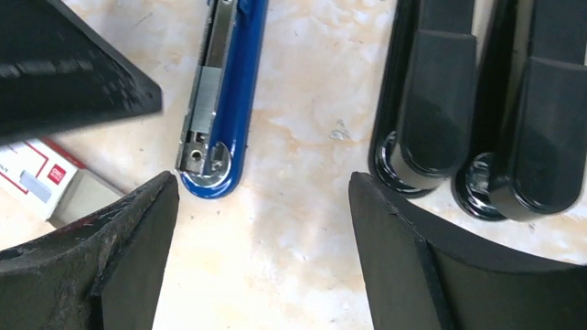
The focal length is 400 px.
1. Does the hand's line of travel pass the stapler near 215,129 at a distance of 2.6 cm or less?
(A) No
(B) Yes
A
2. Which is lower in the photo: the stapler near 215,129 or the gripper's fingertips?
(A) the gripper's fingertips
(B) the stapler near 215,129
A
